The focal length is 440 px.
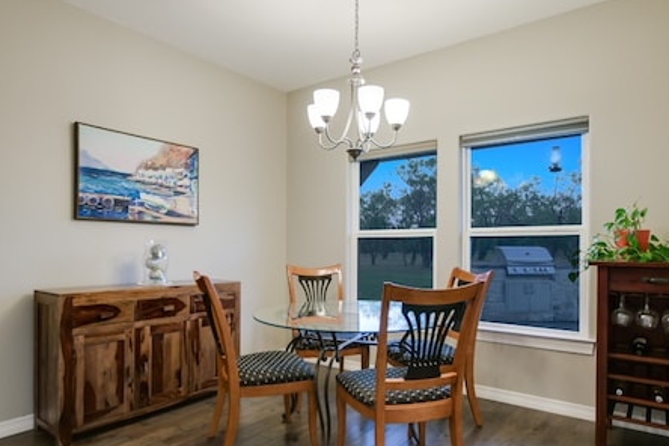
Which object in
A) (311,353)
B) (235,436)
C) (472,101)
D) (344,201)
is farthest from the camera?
(344,201)

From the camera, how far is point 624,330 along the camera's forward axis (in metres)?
2.57

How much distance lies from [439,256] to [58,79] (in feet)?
9.84

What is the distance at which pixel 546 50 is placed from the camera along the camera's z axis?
3.16 meters

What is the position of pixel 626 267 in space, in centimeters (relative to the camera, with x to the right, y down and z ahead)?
(160, 25, 241)

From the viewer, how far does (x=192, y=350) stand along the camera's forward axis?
311 centimetres

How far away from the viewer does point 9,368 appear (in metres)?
2.65

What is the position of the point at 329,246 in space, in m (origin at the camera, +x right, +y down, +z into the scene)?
(-0.05, 0.23, 4.28)

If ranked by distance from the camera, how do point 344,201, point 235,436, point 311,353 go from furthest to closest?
point 344,201 → point 311,353 → point 235,436

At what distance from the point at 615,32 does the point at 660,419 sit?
244cm

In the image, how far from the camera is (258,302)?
4283mm

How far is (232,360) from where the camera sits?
2.27 metres

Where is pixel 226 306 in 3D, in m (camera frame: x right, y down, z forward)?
(-0.82, 0.64, 3.33)

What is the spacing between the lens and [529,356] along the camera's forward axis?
10.2ft

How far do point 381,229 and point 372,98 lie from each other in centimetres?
186

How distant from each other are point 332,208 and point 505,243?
1635mm

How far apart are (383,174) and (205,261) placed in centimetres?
178

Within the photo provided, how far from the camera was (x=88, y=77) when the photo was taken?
3099mm

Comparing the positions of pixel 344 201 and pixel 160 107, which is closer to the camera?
pixel 160 107

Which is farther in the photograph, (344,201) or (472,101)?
(344,201)

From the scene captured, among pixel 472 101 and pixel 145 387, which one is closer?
pixel 145 387

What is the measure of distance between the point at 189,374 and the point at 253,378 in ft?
3.35

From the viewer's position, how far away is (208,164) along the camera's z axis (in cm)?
388
